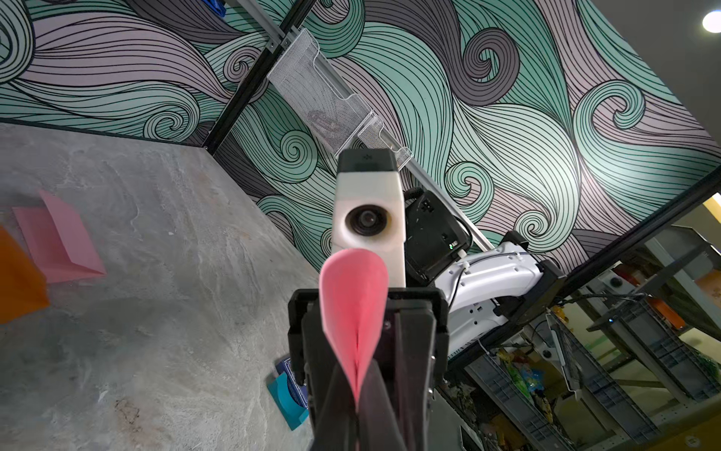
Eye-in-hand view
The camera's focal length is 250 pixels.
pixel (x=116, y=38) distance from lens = 45.9 centimetres.
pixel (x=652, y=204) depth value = 64.8 centimetres.
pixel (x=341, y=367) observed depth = 8.2 centimetres.
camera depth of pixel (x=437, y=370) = 17.6 centimetres.
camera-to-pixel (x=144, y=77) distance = 54.1 centimetres.
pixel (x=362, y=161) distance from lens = 13.4 centimetres.
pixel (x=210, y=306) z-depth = 44.3 centimetres.
